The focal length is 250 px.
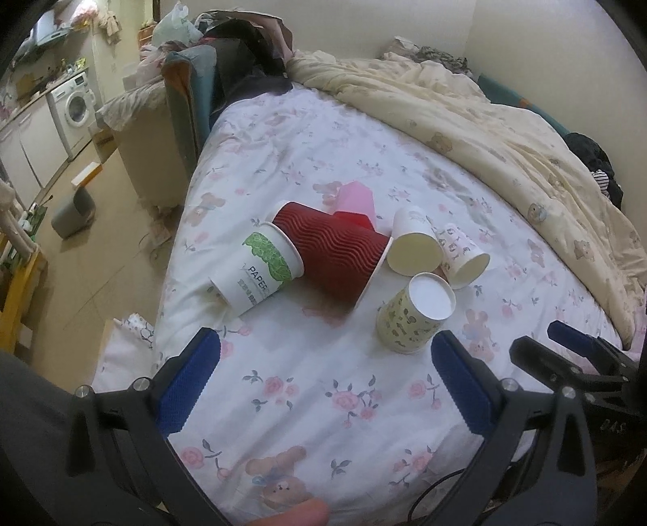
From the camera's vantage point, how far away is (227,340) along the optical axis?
0.224 meters

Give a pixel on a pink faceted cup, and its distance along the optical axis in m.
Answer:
(356, 197), 0.318 m

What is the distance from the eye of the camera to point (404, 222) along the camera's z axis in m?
0.302

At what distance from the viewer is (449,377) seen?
0.279ft

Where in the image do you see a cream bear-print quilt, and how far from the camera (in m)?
[485, 117], 0.686 m

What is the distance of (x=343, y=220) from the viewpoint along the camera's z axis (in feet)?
0.859

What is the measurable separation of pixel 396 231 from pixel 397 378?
0.568 feet

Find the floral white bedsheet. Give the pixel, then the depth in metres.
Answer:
(323, 388), 0.215 metres

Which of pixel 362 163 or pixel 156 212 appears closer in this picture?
pixel 362 163

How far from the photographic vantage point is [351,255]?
0.766 ft

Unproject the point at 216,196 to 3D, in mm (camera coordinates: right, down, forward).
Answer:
(-160, -94, 335)

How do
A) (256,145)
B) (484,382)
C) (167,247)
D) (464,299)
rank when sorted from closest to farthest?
(484,382), (464,299), (256,145), (167,247)

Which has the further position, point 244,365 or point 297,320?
point 297,320

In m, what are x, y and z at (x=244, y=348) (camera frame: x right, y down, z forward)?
(-0.079, 0.086, 0.223)

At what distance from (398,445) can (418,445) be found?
0.069 feet

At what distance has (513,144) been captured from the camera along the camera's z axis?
0.567m

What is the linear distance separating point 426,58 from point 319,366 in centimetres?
171.7

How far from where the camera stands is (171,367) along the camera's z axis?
0.235ft

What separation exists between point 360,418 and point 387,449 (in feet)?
0.138

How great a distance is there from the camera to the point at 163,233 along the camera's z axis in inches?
34.21

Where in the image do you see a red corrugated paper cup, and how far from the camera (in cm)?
[336, 255], 23.7 cm
